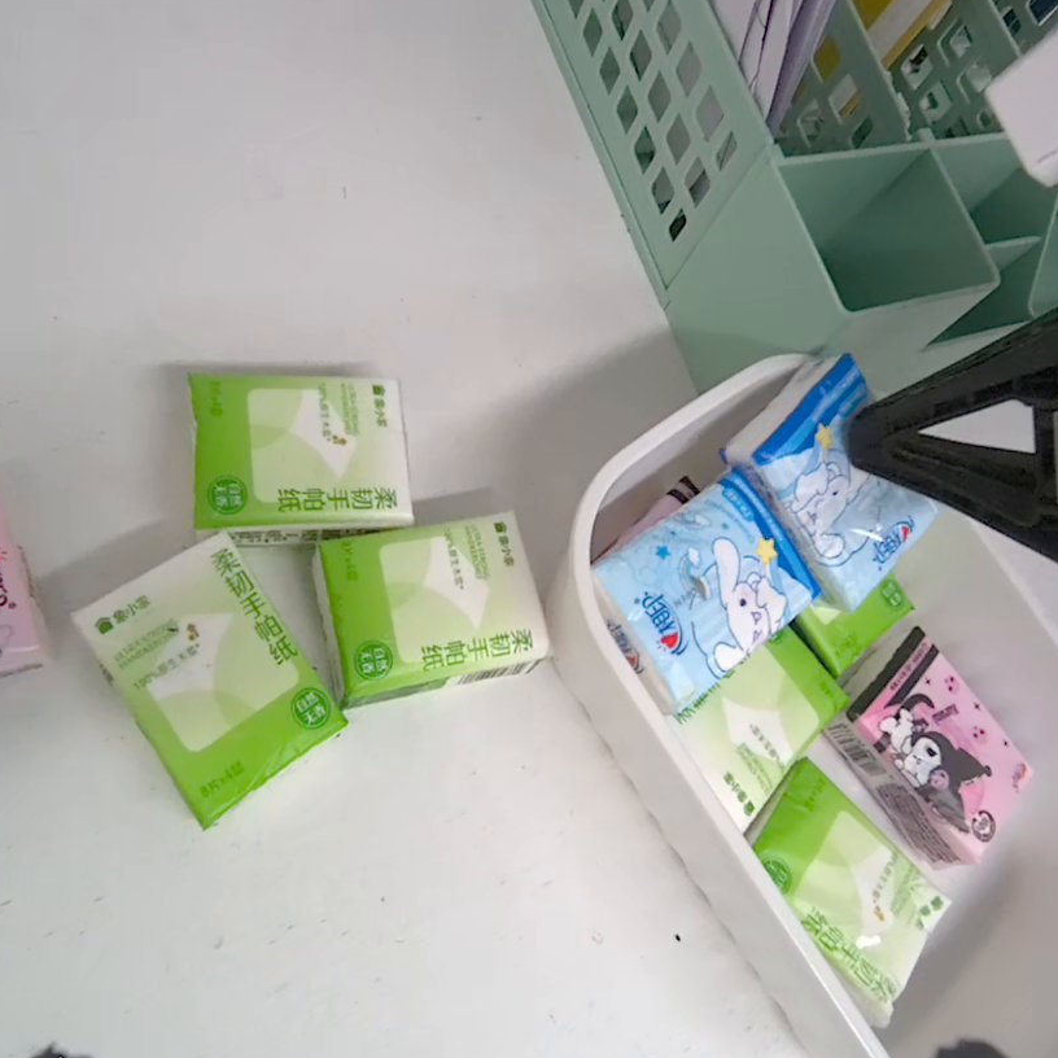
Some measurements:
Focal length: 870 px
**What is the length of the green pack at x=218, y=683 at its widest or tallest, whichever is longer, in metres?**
Best guess, 0.071 metres.

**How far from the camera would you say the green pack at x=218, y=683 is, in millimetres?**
271 millimetres, roughly.

